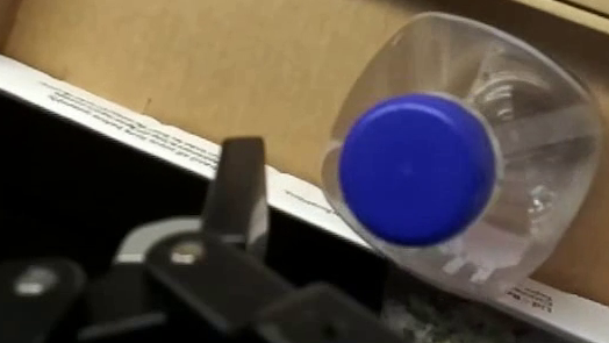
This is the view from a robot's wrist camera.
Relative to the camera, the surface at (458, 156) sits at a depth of 16 cm.
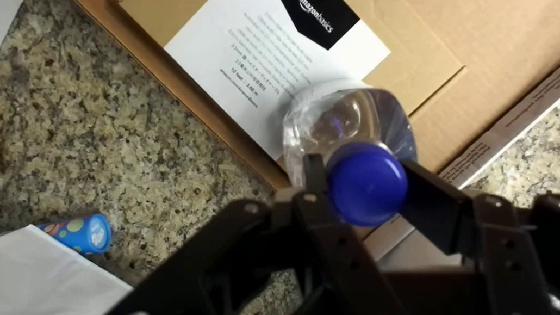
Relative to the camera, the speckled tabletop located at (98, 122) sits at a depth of 36 cm.
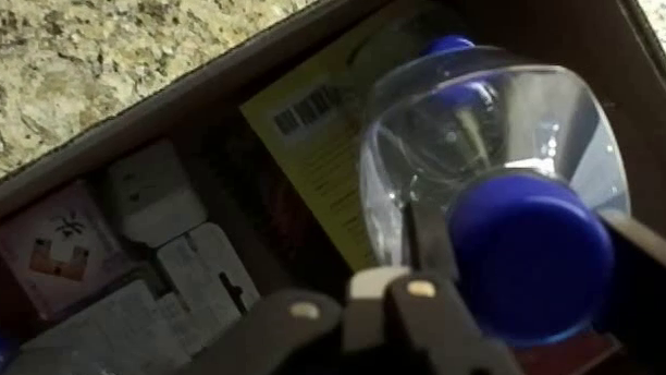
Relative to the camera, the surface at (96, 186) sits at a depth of 49 cm.
